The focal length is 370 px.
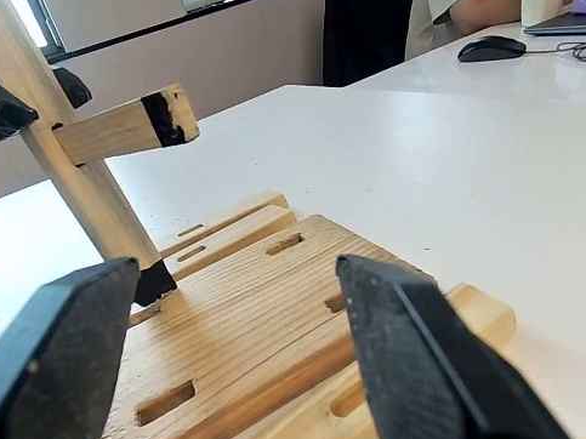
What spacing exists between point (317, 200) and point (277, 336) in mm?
218

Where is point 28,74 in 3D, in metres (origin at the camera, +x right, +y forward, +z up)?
(-0.159, 0.211, 0.088)

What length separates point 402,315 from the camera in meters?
0.07

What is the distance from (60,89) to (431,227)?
29.7 cm

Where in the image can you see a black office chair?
[367,6]

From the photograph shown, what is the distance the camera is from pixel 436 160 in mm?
434

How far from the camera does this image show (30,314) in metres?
0.06

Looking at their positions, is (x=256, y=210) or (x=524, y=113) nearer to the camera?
(x=256, y=210)

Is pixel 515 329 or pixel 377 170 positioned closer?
pixel 515 329

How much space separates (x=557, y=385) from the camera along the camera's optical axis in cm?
19.4

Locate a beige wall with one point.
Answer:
(233, 41)

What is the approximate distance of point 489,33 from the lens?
0.92m

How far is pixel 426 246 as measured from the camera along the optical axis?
30.6 centimetres

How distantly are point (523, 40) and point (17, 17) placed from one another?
856 mm

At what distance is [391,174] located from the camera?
0.43 meters

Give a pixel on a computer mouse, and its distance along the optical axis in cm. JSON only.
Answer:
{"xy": [493, 49], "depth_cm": 73.3}

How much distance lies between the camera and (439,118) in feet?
1.78

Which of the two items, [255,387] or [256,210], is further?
[256,210]

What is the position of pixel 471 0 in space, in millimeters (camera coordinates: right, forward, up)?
(425, 985, 526)

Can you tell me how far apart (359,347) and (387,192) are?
1.052ft
